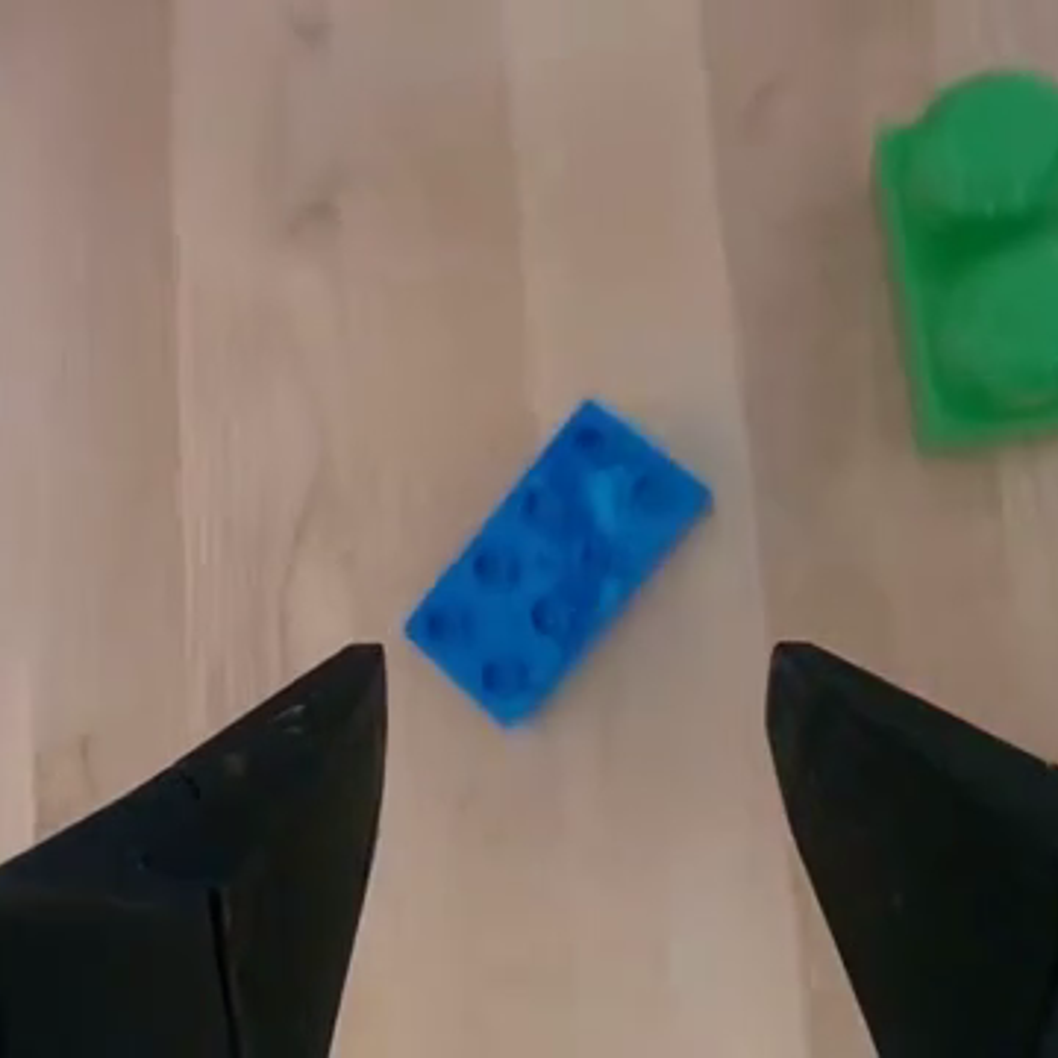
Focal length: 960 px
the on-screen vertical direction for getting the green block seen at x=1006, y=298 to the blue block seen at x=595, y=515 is down
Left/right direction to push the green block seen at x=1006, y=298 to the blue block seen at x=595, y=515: left.
